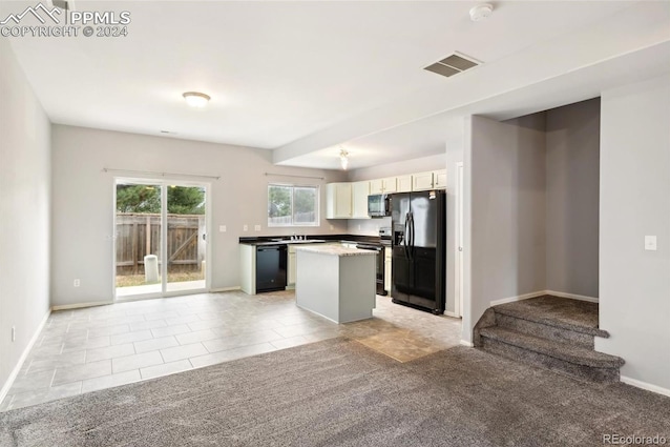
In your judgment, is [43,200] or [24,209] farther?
[43,200]

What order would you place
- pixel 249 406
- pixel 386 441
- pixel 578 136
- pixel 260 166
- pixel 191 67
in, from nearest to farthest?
pixel 386 441
pixel 249 406
pixel 191 67
pixel 578 136
pixel 260 166

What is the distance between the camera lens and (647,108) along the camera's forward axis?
2.83 metres

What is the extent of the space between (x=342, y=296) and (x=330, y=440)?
98.7 inches

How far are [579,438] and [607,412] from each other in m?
0.49

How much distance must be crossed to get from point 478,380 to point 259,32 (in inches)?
131

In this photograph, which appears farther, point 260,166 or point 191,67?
point 260,166

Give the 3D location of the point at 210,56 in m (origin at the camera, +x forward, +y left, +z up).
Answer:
(3.13, 1.09, 1.47)

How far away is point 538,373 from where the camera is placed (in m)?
3.16

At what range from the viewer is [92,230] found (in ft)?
18.4

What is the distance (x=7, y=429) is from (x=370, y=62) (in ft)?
12.5

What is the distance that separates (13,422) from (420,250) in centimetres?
460

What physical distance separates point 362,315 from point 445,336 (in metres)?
1.14

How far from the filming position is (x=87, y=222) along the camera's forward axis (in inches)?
219

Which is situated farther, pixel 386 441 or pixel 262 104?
pixel 262 104

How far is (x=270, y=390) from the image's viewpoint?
2.82 m

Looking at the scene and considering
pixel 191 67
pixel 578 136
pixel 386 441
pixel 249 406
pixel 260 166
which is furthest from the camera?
pixel 260 166

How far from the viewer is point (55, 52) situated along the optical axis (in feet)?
10.0

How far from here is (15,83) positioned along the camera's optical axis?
10.1ft

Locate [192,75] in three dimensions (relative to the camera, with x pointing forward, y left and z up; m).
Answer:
(3.54, 1.41, 1.47)

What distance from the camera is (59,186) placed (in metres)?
5.36

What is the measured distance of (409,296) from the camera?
5533 millimetres

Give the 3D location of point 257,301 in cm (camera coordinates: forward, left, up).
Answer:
(591, 128, -129)
